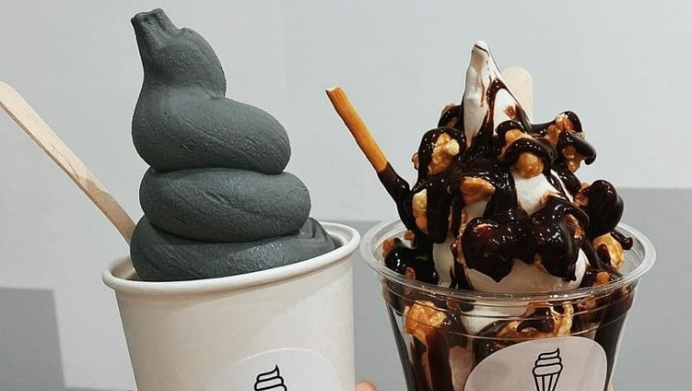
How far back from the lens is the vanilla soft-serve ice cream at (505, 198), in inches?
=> 13.6 inches
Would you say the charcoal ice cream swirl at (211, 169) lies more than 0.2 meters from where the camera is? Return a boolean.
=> True
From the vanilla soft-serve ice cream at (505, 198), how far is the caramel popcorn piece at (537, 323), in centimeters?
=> 4.2 centimeters
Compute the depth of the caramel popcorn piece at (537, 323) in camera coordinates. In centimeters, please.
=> 34.6 centimeters
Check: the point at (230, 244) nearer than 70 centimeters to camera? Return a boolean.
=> True
